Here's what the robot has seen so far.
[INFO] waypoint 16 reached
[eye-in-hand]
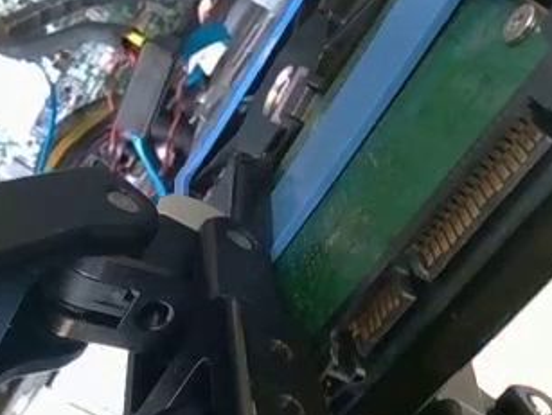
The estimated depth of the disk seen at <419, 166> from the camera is 10.5 cm.
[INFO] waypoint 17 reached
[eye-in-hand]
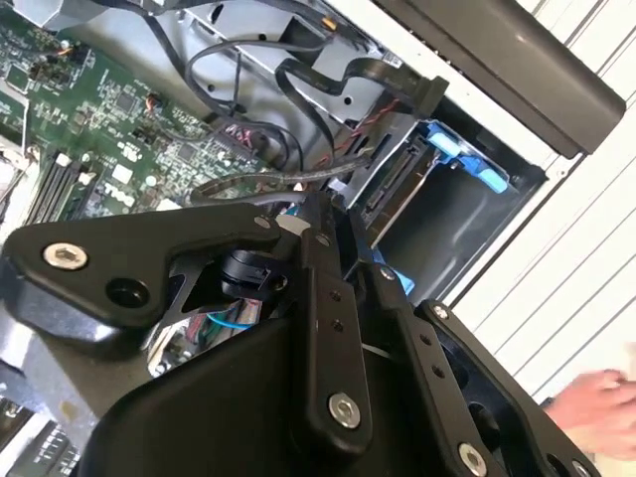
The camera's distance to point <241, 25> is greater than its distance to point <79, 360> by 16.2 cm.
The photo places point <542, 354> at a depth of 42.0 cm.
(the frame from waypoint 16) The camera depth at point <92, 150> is 32.3 cm.
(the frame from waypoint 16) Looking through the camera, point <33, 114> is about 36.8 cm away.
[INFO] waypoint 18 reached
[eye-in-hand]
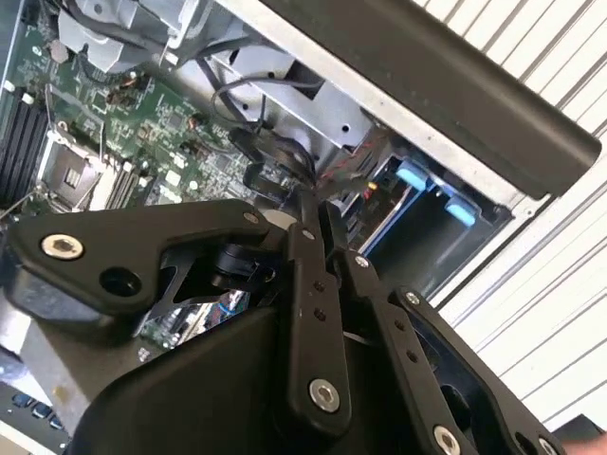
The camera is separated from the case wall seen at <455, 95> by 17.0 cm.
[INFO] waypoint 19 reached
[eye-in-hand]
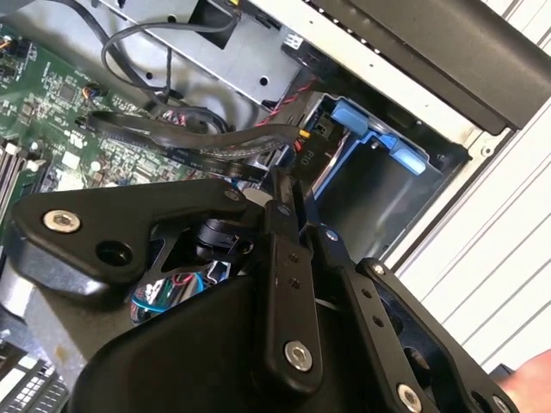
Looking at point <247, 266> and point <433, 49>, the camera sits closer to point <247, 266>.
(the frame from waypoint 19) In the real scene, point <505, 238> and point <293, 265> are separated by 32.5 cm, point to point.
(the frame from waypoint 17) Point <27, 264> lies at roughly 6.3 cm from the camera.
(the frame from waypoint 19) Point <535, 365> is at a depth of 47.8 cm.
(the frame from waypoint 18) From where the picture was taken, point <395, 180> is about 20.8 cm away.
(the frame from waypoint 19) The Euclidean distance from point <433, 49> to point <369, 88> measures 2.9 cm.
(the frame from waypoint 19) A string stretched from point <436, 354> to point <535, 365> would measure 53.9 cm.
